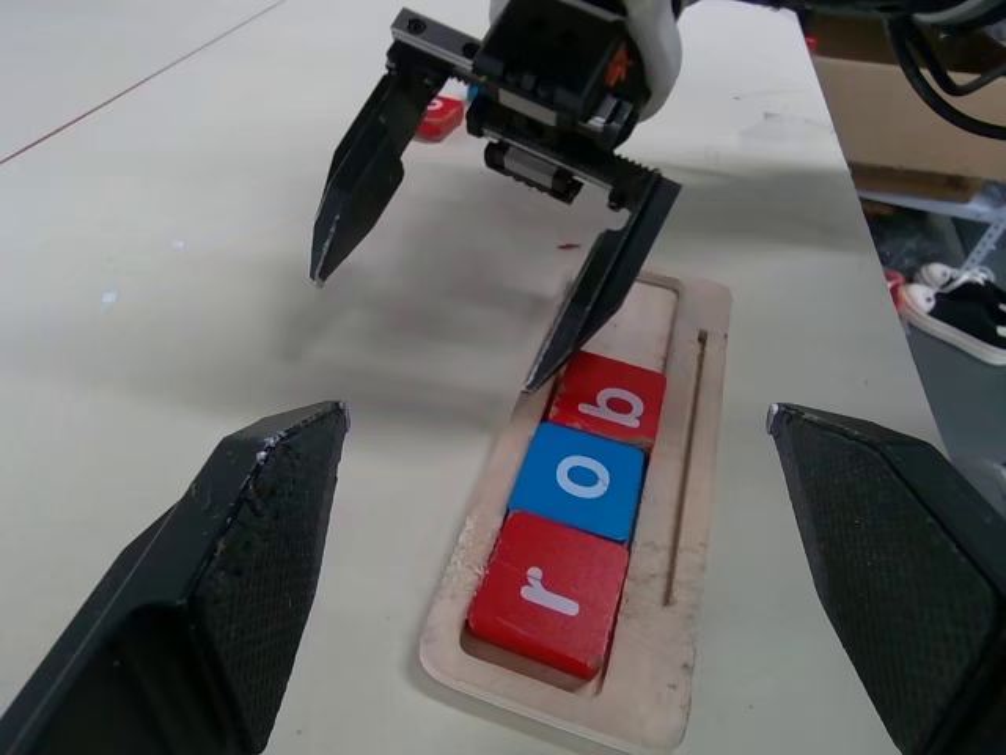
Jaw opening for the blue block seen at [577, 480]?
roughly 32 millimetres
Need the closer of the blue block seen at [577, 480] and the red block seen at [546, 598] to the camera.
the red block
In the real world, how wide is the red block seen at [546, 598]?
roughly 31 millimetres
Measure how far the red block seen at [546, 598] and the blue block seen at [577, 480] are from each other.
roughly 35 millimetres
